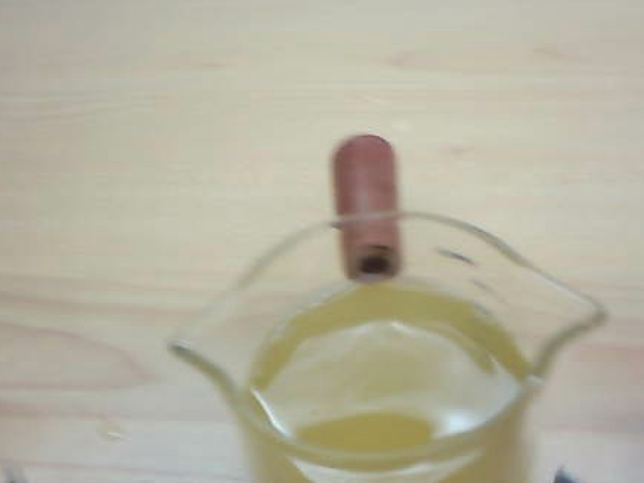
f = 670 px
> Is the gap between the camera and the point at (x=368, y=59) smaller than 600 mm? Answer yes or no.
yes
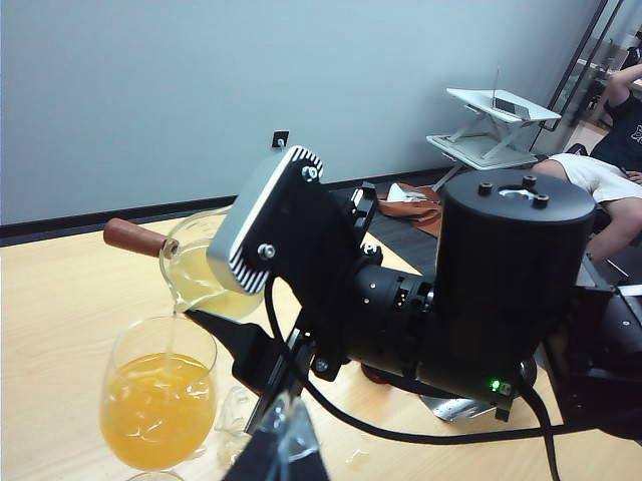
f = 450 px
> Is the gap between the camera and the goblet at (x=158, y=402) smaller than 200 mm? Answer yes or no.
no
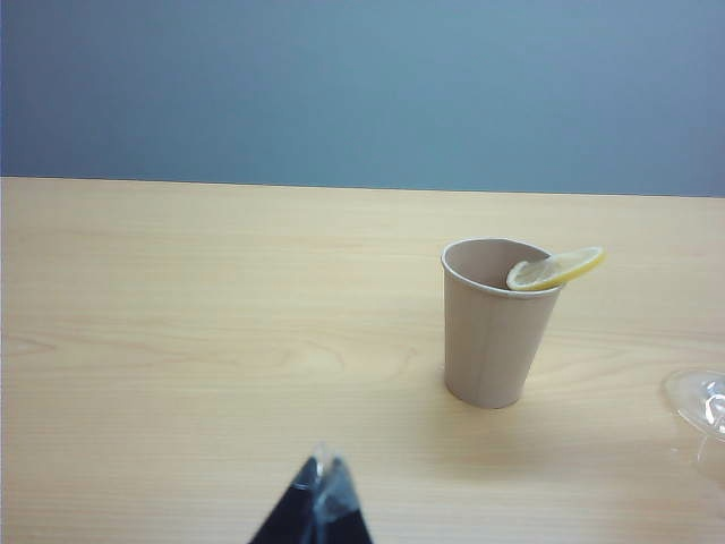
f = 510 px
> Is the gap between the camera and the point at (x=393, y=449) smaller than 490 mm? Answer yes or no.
yes
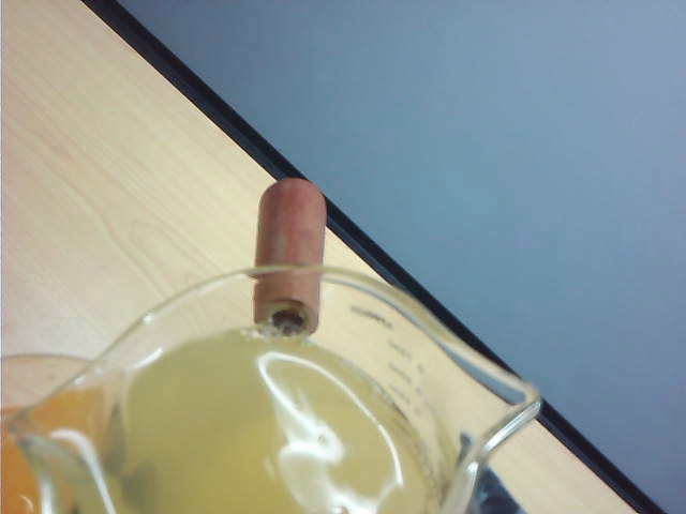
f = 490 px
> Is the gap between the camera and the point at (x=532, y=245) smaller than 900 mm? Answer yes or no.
no
